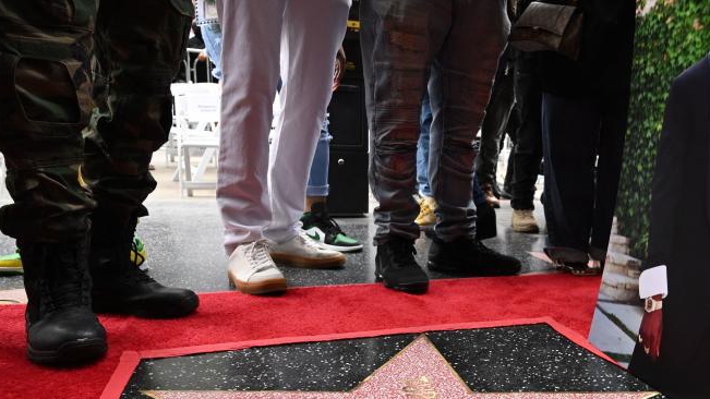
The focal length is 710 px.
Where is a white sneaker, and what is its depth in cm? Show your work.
Position in the image: (305, 253)
Edges: (268, 246), (343, 261)
Size in the image = sqrt((343 - 268)**2 + (261 - 246)**2) = 76 px
Physical size ~ 20.5 cm
Distance from the camera = focal length * physical size / size in the image = 710 * 20.5 / 76 = 191.5 cm
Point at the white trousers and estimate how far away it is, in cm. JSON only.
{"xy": [304, 39], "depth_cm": 171.7}
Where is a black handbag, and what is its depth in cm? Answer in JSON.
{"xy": [552, 20], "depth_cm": 168.5}
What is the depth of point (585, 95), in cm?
181.2
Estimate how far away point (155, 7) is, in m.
1.321
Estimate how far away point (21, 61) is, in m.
1.142
